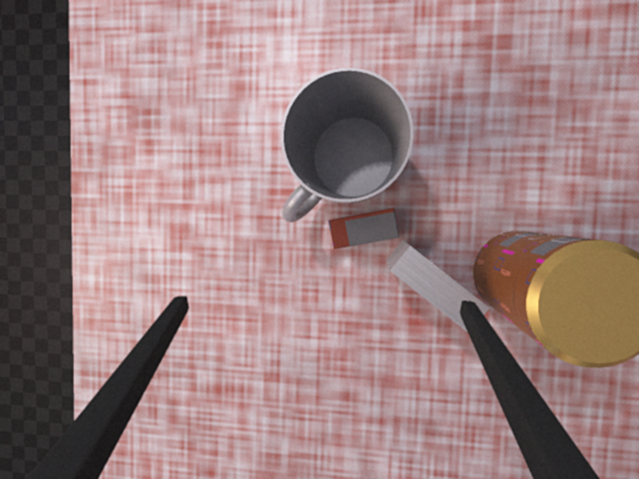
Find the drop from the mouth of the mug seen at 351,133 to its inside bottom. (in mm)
93 mm.
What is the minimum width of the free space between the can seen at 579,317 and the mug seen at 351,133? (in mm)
86 mm.
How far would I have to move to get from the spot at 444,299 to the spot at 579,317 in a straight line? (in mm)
80 mm.
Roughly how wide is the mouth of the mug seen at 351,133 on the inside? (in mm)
74 mm.
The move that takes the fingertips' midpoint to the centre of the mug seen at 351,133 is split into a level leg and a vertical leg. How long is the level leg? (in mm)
75 mm.
